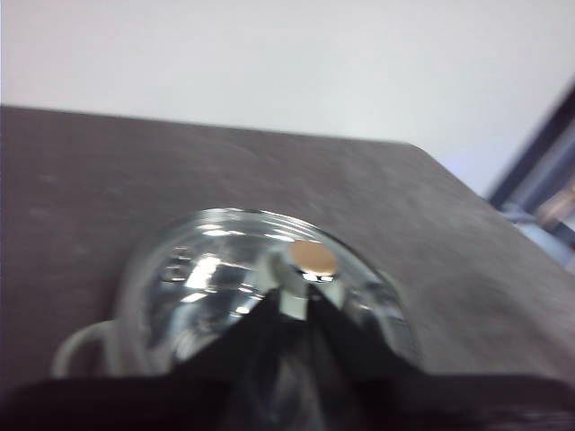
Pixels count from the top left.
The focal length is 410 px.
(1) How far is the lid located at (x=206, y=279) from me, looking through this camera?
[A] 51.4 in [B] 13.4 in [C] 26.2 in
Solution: [B] 13.4 in
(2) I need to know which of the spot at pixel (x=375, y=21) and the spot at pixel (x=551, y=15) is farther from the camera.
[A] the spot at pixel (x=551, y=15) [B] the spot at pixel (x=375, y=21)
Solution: [A] the spot at pixel (x=551, y=15)
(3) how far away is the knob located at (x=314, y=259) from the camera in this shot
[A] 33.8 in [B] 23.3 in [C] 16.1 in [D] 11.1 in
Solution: [D] 11.1 in
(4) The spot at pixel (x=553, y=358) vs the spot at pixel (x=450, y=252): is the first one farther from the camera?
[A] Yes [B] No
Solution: [B] No
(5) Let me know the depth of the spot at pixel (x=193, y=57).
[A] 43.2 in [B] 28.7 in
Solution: [B] 28.7 in
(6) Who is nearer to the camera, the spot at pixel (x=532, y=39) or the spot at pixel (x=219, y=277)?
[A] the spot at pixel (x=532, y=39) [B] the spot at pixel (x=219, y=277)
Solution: [B] the spot at pixel (x=219, y=277)
